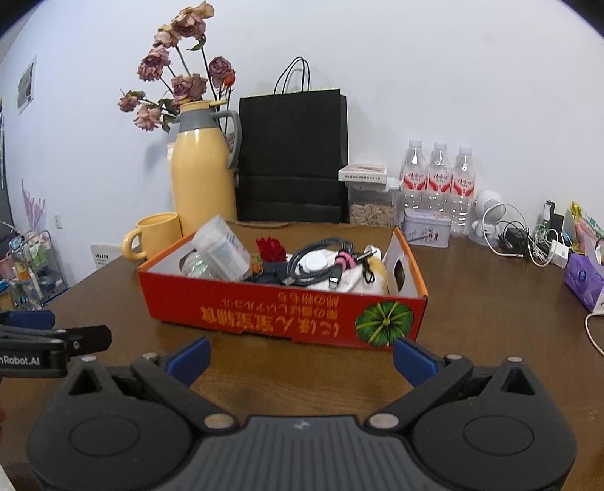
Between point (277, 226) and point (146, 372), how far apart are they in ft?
1.400

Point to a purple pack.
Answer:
(583, 280)

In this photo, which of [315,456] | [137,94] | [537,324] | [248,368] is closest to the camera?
[315,456]

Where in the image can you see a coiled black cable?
(321, 257)

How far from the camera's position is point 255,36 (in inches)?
22.20

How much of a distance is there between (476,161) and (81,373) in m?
0.779

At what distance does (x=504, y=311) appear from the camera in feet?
1.119

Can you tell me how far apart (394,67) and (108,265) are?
0.816 meters

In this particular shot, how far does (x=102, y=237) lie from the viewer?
1079mm

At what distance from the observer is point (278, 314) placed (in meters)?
0.286

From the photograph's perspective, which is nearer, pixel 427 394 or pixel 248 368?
pixel 427 394

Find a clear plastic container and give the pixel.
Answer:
(223, 247)

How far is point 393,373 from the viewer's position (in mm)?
261

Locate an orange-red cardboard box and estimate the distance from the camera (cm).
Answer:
(287,308), 28.1 cm

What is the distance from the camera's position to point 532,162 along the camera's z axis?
1.673ft

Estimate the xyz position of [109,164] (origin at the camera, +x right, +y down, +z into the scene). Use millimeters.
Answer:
(-794, -446, 891)

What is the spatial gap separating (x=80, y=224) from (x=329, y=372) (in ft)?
4.868

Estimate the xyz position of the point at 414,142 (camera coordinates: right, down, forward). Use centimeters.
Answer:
(26.2, -30.4, 57.2)

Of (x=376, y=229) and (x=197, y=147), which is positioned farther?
(x=197, y=147)

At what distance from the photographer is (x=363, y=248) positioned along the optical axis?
475 mm

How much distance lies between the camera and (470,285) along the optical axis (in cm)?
41.4
